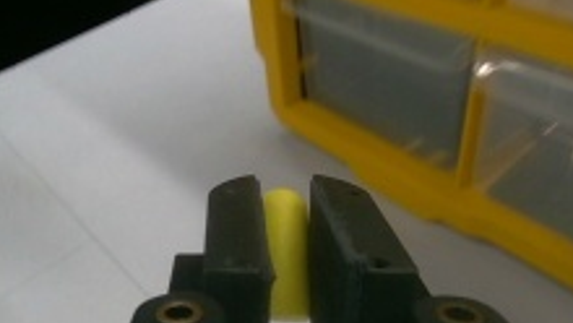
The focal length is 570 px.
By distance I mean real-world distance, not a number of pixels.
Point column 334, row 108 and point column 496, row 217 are 5 inches apart.
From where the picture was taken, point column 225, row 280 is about 3 inches away.
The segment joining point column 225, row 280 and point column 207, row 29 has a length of 18 inches.
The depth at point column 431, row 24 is 10 inches.
